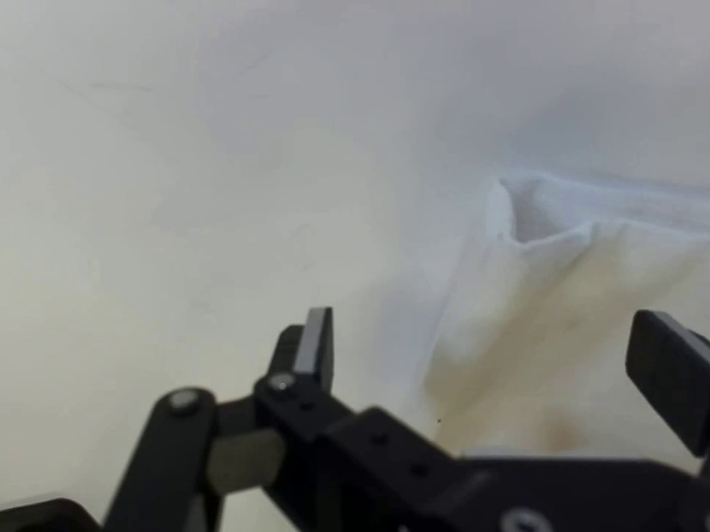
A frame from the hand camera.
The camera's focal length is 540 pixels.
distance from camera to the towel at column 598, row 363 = 208 millimeters
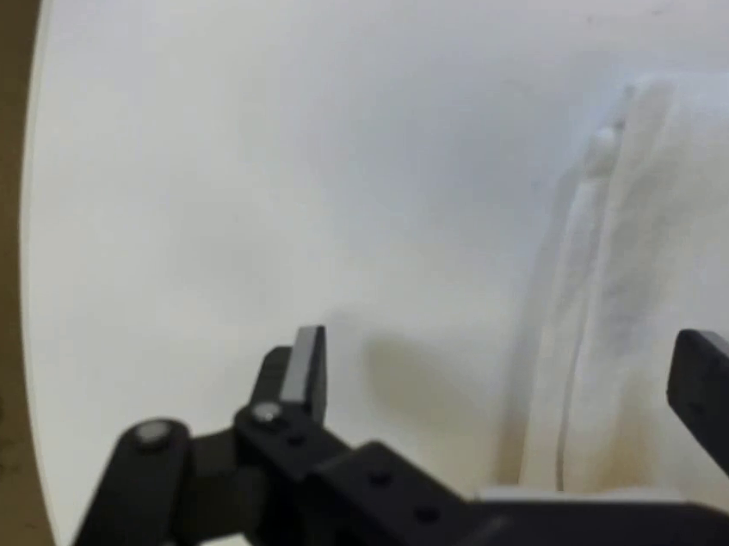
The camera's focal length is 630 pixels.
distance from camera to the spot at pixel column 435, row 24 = 151 millimeters
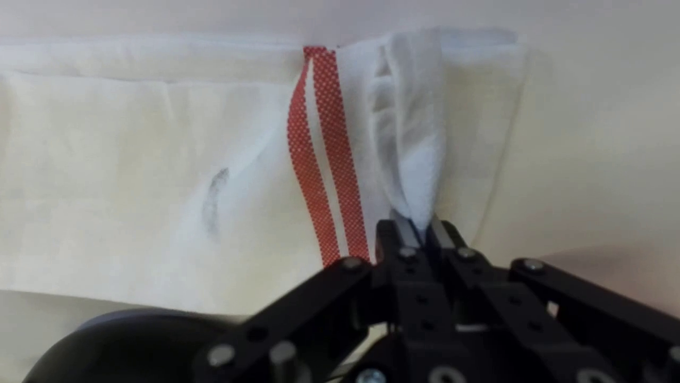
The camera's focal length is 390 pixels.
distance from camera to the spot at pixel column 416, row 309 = 94 millimeters
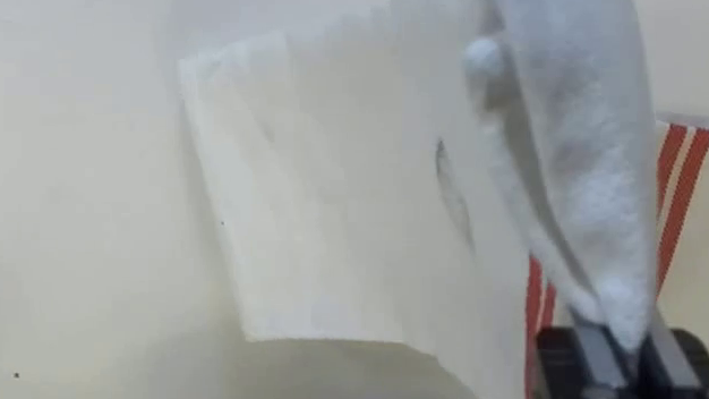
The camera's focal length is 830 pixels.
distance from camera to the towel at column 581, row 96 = 155 millimeters
